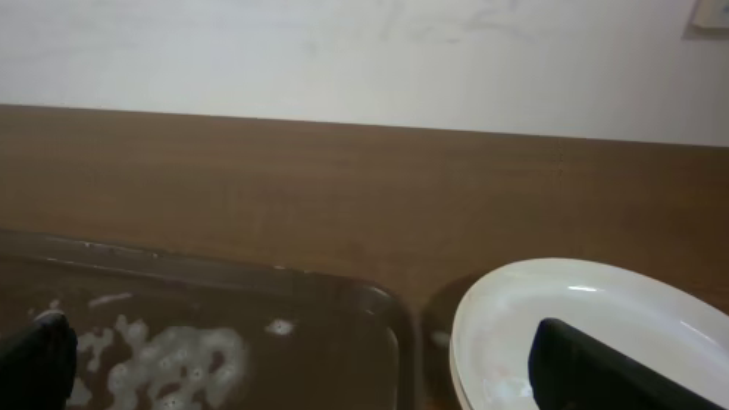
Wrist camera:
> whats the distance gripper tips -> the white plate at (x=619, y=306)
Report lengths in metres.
Approx. 0.316 m.
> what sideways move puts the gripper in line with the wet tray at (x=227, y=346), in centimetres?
4.8 cm to the left.
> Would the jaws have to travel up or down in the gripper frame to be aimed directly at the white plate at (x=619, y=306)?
Down.
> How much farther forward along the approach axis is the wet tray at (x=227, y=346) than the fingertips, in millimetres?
Approx. 160 mm.
